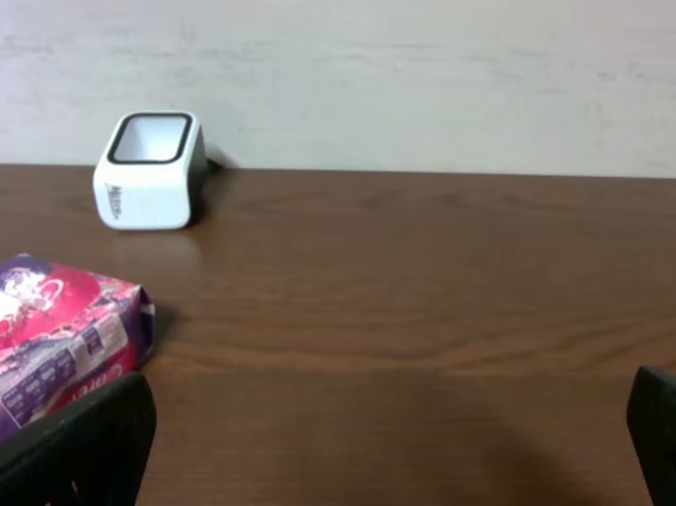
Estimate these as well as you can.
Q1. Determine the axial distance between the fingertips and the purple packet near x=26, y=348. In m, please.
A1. 0.132

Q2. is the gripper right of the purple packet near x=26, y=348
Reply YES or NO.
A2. YES

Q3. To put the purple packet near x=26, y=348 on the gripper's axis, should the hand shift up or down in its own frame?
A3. down

